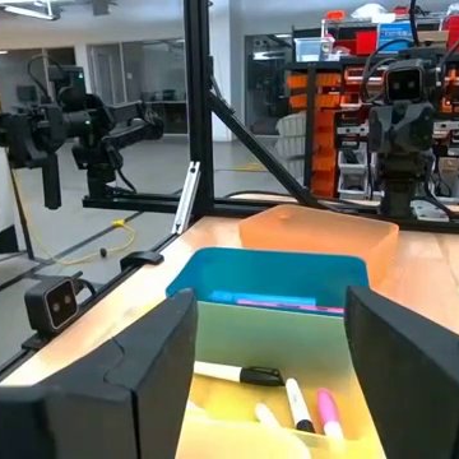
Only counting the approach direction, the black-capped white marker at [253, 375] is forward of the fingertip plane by 18 cm.
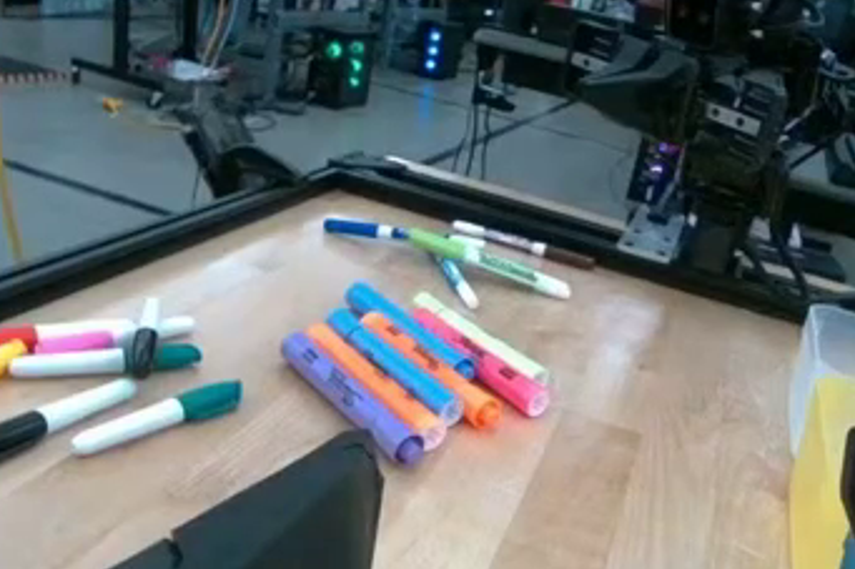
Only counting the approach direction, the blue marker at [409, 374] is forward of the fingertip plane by 31 cm.
